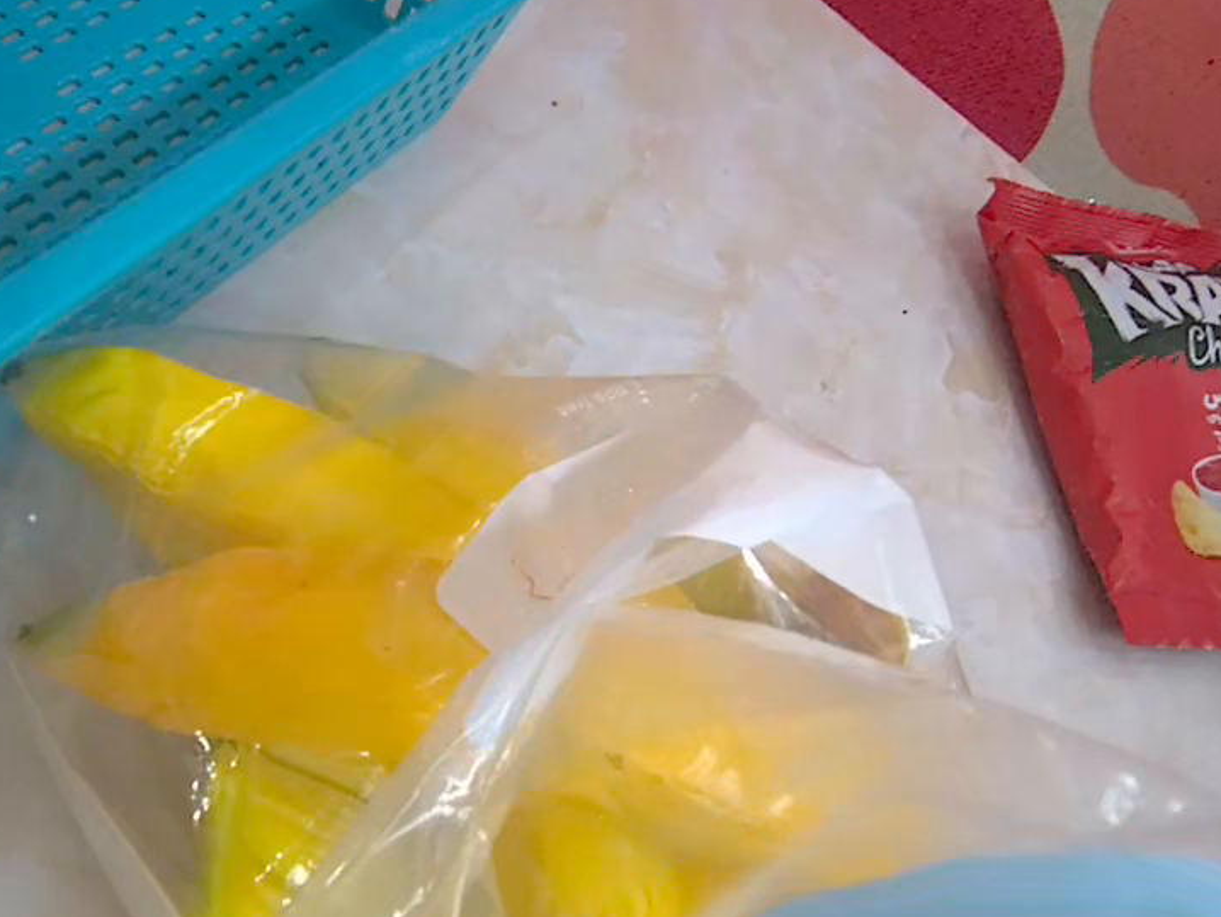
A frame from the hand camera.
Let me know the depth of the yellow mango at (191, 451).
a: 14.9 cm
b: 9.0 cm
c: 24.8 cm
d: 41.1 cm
c
